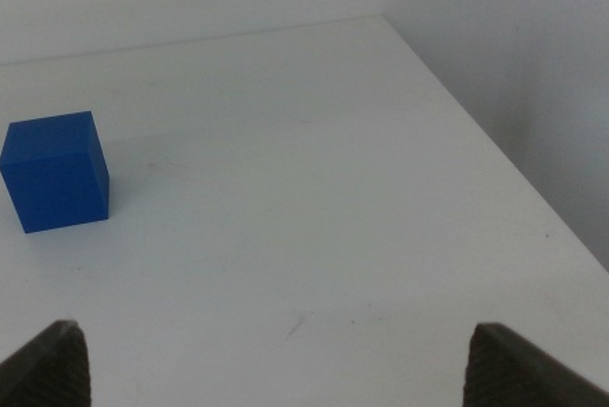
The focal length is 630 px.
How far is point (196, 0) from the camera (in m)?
0.60
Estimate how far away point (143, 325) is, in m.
0.32
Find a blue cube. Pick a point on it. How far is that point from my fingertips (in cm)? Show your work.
Where the fingertips would meet: pixel (275, 368), depth ~ 11.9 cm
Blue cube: pixel (54, 170), depth ~ 36.2 cm
Ahead = object depth - fingertip depth = 36.2 - 11.9 = 24.3 cm
Right of the fingertips ~ -11.2 cm
Down from the fingertips ~ -4.9 cm
Straight-line distance = sqrt(ahead**2 + right**2 + down**2) = sqrt(24.3**2 + (-11.2)**2 + (-4.9)**2) = 27.2 cm
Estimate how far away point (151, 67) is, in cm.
58.0
